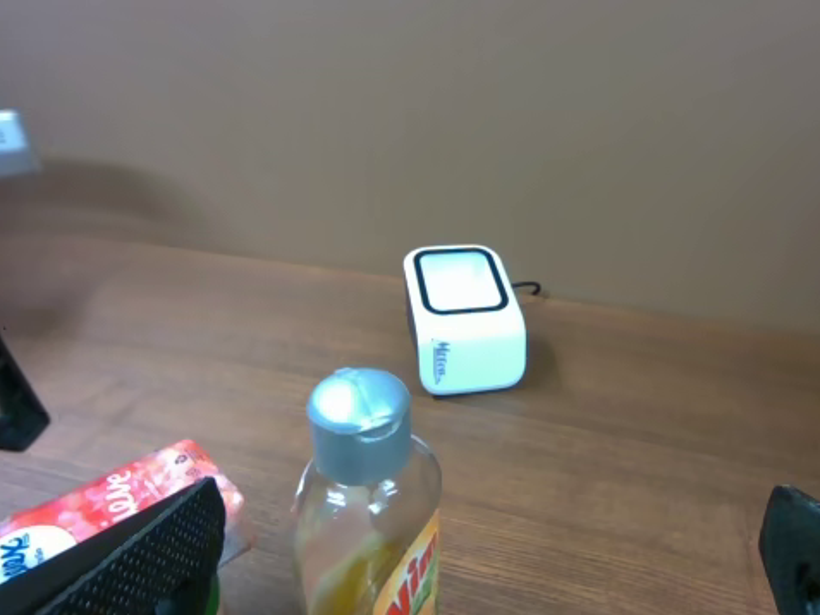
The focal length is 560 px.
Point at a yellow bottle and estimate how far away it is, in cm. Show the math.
Location: (370, 483)
Endpoints: (298, 492), (439, 496)
Size in the image = sqrt((439 - 298)^2 + (496 - 492)^2) = 141 px
Actual size: about 4.7 cm
Distance = focal length * actual size / size in the image = 560 * 4.7 / 141 = 18.7 cm
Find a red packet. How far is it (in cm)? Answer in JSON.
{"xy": [57, 524], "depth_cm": 18.6}
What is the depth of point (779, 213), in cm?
54.8
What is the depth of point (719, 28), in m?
0.493
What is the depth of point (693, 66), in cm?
51.1
